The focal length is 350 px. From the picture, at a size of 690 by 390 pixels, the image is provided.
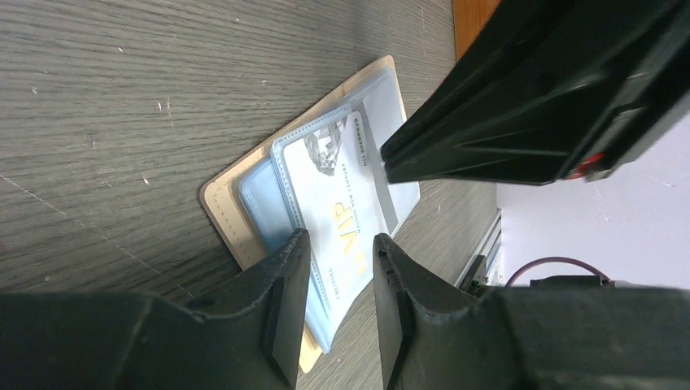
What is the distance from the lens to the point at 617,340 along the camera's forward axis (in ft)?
0.103

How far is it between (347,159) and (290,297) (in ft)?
0.308

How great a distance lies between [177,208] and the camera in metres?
0.109

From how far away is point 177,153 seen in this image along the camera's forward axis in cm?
10.8

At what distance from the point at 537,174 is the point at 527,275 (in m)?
0.608

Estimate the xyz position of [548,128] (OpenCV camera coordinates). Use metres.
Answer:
(0.088, -0.030, 0.150)

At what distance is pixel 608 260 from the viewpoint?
2.016ft

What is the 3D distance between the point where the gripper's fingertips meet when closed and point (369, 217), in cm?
5.0

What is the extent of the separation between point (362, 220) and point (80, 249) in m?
0.129

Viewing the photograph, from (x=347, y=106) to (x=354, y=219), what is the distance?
58 mm

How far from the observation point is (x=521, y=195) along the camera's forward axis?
2.153ft

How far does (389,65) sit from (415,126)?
0.241 ft

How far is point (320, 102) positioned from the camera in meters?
0.168

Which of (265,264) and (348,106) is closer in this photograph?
(265,264)

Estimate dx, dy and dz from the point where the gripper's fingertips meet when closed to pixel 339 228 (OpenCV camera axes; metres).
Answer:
(0.000, -0.002, 0.023)

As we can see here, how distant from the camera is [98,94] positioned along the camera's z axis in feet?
0.291

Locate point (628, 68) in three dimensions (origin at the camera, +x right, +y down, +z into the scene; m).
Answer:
(0.088, -0.040, 0.107)

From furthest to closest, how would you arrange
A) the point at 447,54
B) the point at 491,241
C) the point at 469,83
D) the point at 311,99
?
the point at 491,241, the point at 447,54, the point at 311,99, the point at 469,83

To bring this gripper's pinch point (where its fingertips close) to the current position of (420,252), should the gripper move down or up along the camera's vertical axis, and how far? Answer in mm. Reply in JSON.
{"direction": "down", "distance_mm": 29}

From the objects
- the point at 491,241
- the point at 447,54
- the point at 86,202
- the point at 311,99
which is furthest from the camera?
the point at 491,241

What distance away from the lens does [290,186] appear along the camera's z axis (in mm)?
142

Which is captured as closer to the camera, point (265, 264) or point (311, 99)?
point (265, 264)

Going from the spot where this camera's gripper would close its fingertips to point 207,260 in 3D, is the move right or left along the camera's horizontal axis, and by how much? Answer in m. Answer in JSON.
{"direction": "left", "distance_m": 0.044}

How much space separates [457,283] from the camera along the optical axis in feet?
1.367

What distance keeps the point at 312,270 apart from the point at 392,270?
0.067m

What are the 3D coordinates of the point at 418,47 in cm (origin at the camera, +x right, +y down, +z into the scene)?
(5.9, -12.1, 28.1)

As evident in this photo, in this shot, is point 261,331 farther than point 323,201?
No
